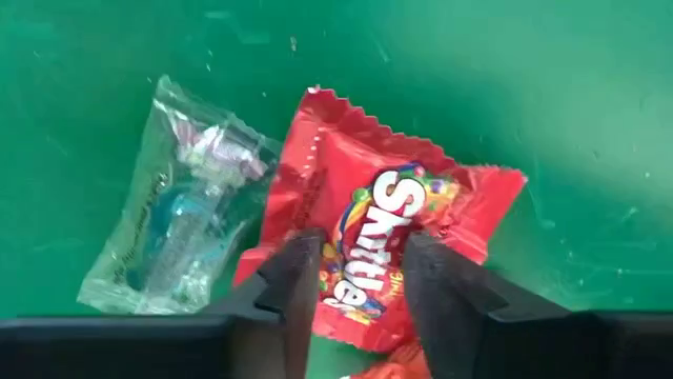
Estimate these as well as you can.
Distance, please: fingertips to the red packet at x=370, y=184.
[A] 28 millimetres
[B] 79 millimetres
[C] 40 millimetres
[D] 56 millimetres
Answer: A
